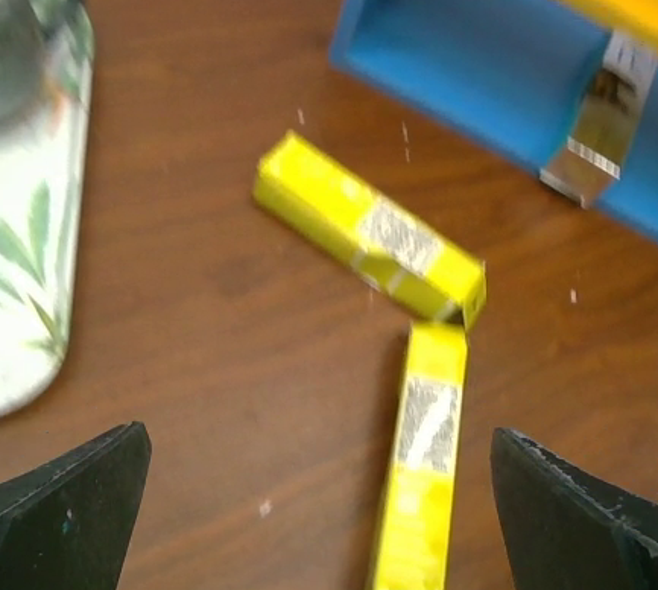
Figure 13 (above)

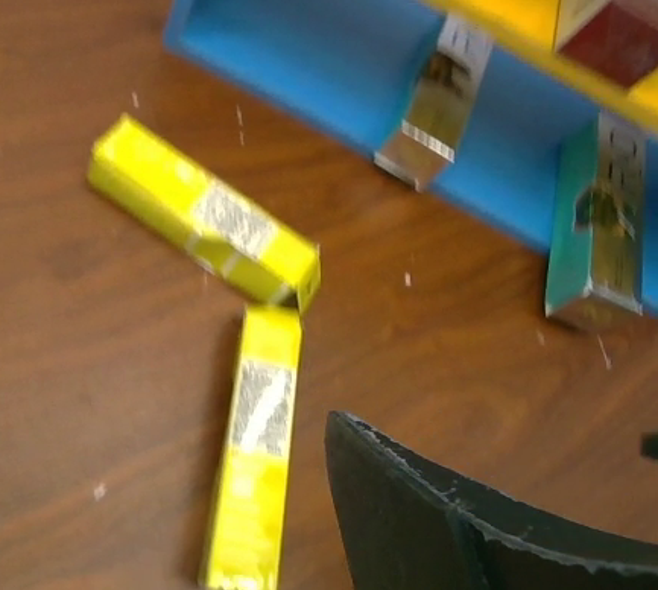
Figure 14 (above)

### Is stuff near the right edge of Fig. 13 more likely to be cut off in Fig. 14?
no

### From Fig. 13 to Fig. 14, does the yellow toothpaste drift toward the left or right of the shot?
left

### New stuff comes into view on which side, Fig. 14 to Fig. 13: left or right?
left

